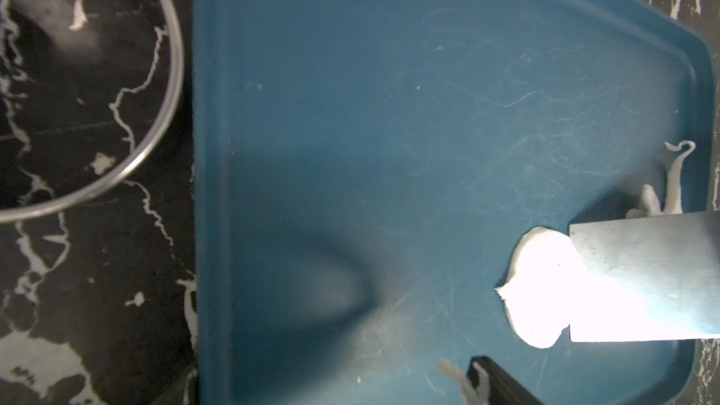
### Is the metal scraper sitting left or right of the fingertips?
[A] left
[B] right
B

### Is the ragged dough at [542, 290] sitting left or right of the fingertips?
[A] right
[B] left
A

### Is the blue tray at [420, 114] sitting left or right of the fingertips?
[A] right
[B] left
A

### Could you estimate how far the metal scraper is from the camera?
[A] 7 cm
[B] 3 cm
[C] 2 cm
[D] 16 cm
D

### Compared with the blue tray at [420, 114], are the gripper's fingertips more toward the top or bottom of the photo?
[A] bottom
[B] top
A

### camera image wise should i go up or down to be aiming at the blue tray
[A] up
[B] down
A

